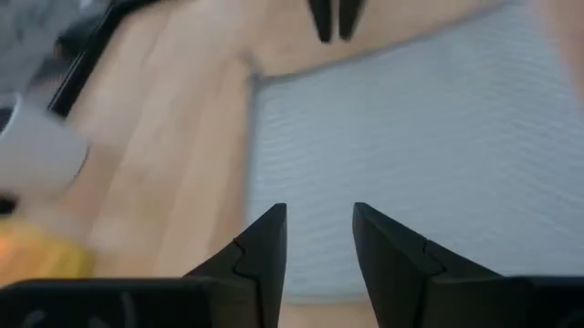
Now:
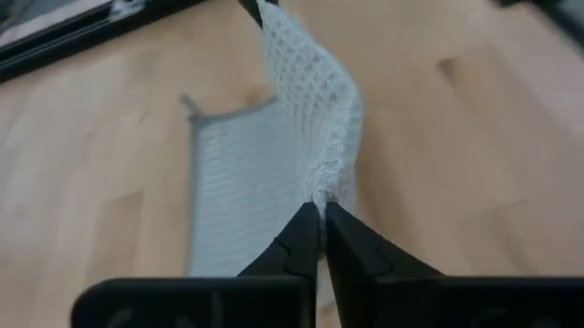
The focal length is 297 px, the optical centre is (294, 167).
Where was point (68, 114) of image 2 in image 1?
[205, 37]
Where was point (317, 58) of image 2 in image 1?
moved
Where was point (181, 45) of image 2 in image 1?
out of view
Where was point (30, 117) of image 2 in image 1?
[169, 38]
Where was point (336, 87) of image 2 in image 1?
moved
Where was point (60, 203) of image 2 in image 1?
[194, 126]
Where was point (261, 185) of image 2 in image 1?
[442, 144]
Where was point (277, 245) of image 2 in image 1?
on the gripper
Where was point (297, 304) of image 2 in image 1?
on the gripper
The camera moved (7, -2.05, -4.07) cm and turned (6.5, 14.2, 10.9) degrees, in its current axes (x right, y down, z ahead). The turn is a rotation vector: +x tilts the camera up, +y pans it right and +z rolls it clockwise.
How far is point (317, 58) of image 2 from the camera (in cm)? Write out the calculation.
In image 1: it moved, so can't triangulate
Depth by eye ~ 14.2 cm
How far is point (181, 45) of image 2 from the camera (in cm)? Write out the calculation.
In image 1: out of view, so can't triangulate
Depth by eye ~ 38.5 cm
